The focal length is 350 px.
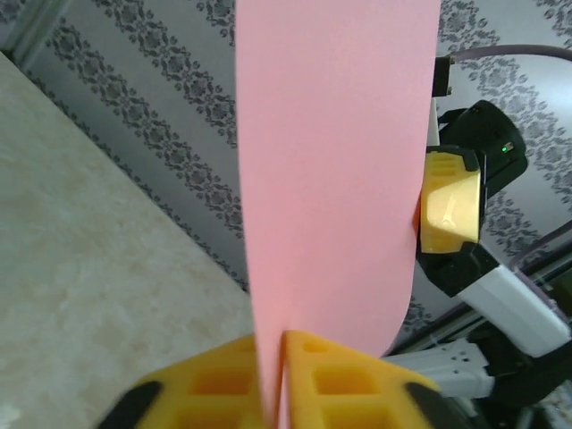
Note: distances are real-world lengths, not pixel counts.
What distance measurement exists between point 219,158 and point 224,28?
0.236 meters

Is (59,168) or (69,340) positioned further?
(59,168)

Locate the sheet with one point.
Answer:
(331,179)

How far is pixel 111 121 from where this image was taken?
70.0cm

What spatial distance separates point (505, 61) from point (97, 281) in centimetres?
72.3

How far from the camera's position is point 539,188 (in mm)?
647

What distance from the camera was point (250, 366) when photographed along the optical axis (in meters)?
0.070

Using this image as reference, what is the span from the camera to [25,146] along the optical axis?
523 millimetres

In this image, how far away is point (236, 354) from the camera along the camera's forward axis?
0.245 feet

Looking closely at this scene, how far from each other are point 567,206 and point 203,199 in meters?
0.707

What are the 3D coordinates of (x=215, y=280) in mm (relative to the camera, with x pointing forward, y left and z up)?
(671, 123, -119)

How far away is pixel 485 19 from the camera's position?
1.849ft

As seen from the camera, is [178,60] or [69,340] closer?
[69,340]

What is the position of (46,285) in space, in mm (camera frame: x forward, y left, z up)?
(412, 278, -81)

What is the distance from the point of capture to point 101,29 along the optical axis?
25.26 inches

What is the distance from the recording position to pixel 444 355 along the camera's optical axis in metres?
0.457

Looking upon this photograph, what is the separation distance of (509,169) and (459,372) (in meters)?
0.272

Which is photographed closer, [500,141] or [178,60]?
[500,141]
